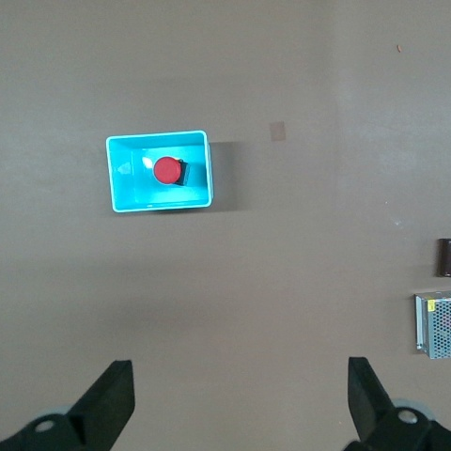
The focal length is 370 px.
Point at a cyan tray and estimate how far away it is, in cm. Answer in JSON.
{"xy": [115, 175], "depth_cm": 52.6}
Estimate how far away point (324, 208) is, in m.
0.59
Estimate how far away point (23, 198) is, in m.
0.59
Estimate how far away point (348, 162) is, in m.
0.59
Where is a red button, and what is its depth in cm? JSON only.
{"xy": [168, 169], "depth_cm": 51.1}
